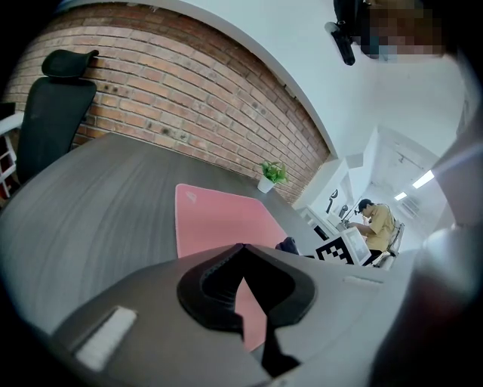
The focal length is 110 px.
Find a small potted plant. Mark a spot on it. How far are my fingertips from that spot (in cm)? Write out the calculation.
Where the fingertips would meet: at (251, 242), depth ≈ 11.0 cm
Small potted plant: at (274, 171), depth ≈ 71.2 cm
Ahead = object depth - fingertip depth = 71.2 - 11.0 = 60.2 cm
Right of the fingertips ≈ 19.2 cm
Down from the fingertips ≈ -17.6 cm
Distance = sqrt(ahead^2 + right^2 + down^2) = sqrt(60.2^2 + 19.2^2 + (-17.6)^2) = 65.6 cm
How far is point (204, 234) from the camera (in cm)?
25.2
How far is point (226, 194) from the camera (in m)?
0.47
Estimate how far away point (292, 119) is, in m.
0.74
